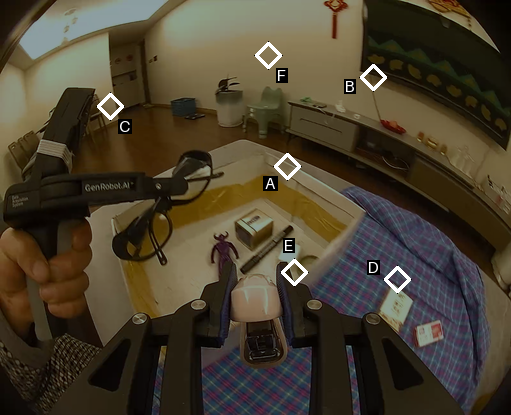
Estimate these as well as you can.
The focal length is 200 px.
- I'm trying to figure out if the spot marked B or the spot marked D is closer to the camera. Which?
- the spot marked D
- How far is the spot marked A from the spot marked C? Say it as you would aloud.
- four hundred thirty centimetres
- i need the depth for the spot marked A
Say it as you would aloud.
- thirty-four centimetres
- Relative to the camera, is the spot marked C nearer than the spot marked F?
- nope
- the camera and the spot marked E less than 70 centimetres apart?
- yep
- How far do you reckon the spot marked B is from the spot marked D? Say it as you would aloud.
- one hundred sixty-three centimetres
